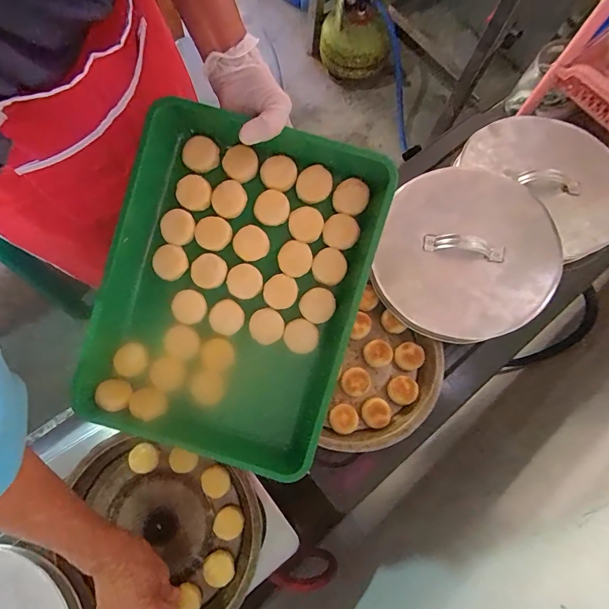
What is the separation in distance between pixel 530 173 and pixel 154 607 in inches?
30.60

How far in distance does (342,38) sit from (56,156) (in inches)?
49.00

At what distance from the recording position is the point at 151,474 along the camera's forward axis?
0.488 meters

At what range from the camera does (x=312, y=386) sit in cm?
43.0

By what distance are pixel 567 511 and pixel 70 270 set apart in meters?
0.825

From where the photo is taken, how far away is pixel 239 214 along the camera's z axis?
42.5cm

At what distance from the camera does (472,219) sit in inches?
22.74

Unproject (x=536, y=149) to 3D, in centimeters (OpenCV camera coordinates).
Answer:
(37.7, -25.3, 66.0)

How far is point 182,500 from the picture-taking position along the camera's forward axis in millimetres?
490

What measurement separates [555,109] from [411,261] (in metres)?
0.579

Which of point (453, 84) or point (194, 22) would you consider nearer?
point (194, 22)

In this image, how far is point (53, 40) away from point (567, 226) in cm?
67.0

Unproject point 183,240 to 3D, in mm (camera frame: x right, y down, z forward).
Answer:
(-139, -72, 421)

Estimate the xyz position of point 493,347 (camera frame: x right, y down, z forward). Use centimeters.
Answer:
(44.9, 10.6, 93.8)

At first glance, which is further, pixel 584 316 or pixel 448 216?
pixel 584 316

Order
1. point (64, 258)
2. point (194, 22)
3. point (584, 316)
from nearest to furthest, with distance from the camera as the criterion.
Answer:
point (194, 22)
point (64, 258)
point (584, 316)

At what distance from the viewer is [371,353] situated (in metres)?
0.551

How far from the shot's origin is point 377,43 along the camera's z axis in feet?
4.250

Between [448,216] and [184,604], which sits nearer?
[184,604]

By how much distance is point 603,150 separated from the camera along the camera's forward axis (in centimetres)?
64.2

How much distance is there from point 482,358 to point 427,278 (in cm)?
51.2

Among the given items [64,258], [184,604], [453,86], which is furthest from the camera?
[453,86]

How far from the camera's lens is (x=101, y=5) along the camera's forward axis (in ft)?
0.799
